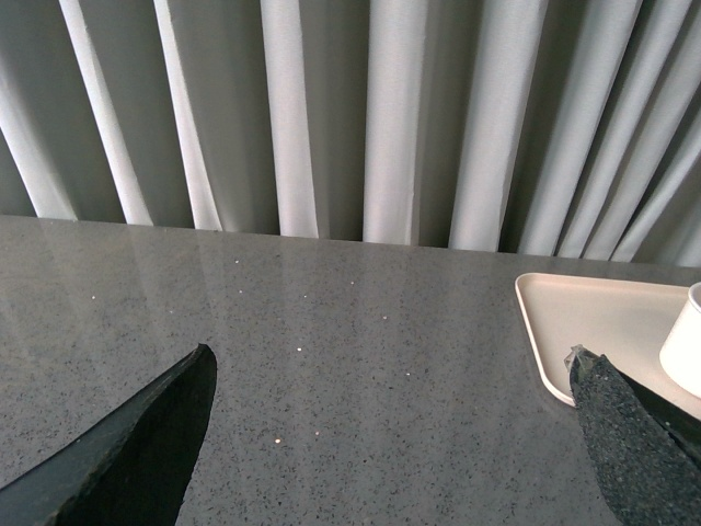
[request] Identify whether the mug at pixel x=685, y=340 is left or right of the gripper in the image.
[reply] right
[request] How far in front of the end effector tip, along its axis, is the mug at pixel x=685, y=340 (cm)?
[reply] 23.1 cm
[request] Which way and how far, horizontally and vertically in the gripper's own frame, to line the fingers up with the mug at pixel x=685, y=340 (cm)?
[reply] 29.7 cm right / 18.3 cm down
